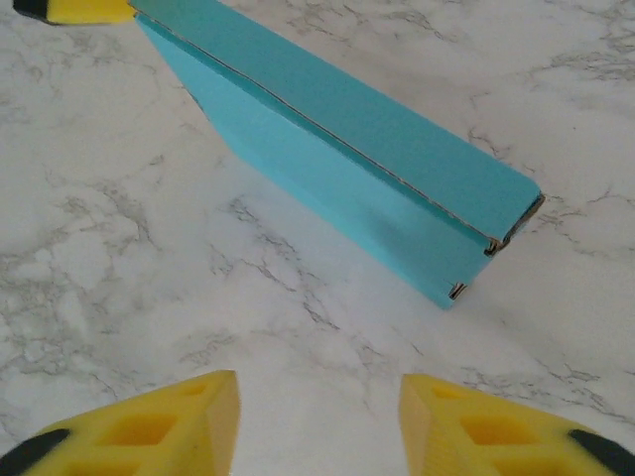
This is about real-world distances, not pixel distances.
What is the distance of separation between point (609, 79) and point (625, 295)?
148 mm

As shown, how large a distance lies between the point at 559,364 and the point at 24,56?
0.539 m

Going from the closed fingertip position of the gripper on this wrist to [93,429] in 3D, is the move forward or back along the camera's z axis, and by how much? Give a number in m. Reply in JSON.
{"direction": "back", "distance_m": 0.029}

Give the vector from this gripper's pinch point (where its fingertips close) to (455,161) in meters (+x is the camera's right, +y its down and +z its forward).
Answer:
(0.046, -0.063, 0.037)

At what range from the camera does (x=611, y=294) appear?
0.746 ft

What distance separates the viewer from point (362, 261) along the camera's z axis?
263 mm

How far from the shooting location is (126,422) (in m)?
0.069

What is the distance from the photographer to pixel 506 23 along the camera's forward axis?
29.2 centimetres

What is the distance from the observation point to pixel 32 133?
0.362 meters

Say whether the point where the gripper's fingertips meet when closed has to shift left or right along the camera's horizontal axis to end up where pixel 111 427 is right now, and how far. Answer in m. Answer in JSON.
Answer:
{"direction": "left", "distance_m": 0.036}

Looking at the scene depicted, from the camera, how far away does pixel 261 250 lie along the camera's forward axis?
28.1cm

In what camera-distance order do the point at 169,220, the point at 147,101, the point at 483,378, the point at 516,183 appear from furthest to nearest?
the point at 147,101
the point at 169,220
the point at 483,378
the point at 516,183

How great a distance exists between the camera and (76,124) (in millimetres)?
354

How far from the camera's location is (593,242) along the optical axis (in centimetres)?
23.7

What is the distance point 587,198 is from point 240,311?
239 millimetres

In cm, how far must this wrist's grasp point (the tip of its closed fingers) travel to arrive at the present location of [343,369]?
16.1

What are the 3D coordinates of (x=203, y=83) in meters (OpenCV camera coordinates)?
(-0.056, -0.078, 0.193)

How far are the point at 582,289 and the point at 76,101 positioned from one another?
436mm

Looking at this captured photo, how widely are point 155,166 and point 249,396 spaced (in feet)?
0.651

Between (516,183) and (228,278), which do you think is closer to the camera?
(516,183)

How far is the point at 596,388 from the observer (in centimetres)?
21.6

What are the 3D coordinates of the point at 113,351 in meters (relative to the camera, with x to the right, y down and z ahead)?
(-0.148, 0.080, 0.282)

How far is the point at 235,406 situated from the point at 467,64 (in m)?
0.293

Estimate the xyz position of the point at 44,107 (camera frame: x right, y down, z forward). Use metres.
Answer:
(-0.261, -0.128, 0.369)

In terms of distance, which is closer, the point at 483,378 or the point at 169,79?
the point at 483,378

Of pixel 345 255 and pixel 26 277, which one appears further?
pixel 26 277

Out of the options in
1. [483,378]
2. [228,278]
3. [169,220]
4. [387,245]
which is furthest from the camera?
[169,220]
